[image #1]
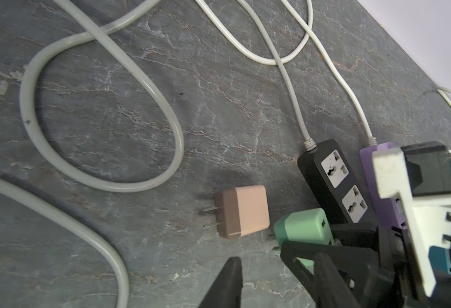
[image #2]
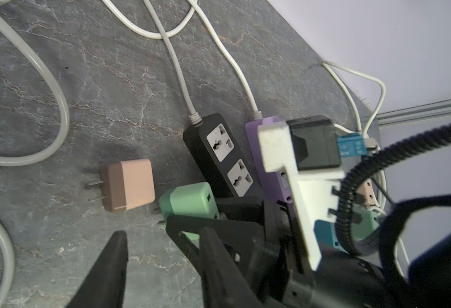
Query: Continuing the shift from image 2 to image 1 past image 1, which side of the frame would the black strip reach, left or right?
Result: right
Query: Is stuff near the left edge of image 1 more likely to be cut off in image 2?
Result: yes
